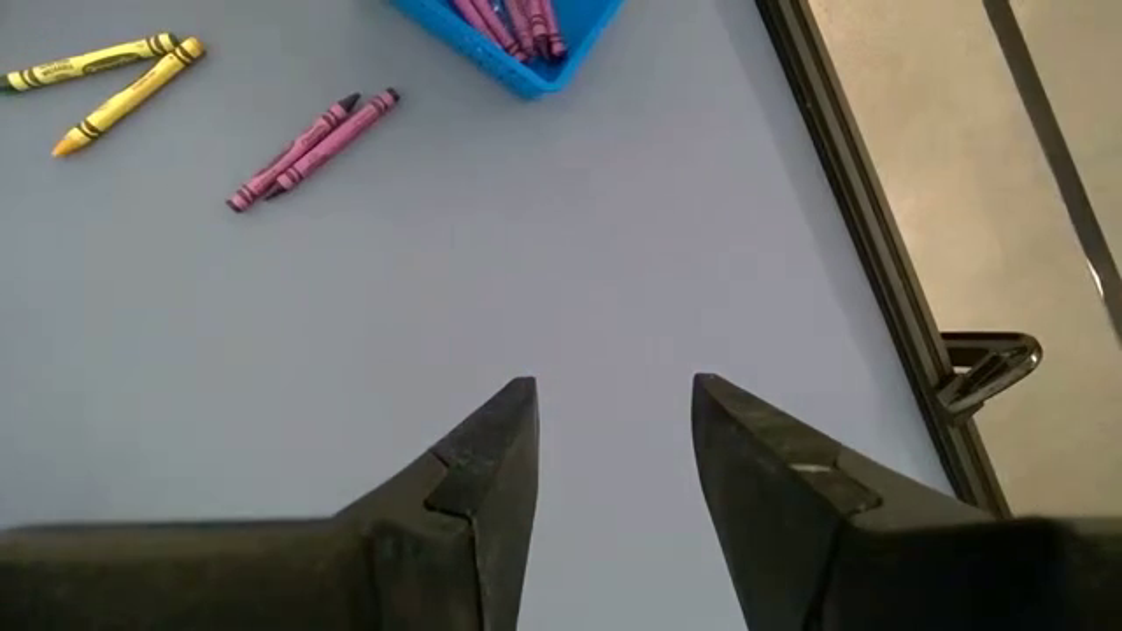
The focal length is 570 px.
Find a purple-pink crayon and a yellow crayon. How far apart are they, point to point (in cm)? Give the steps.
Purple-pink crayon: pixel (333, 116), depth ≈ 31.1 cm
Yellow crayon: pixel (188, 51), depth ≈ 29.8 cm
Difference across the image ≈ 7.9 cm
Depth difference = 31.1 - 29.8 = 1.3 cm
Straight-line distance = √(difference across the image² + depth difference²) = √(7.9² + 1.3²) = 8.0 cm
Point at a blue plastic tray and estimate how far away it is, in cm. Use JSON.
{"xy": [535, 79], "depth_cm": 28.0}
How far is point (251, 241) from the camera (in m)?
0.307
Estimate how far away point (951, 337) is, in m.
0.382
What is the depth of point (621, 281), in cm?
34.2
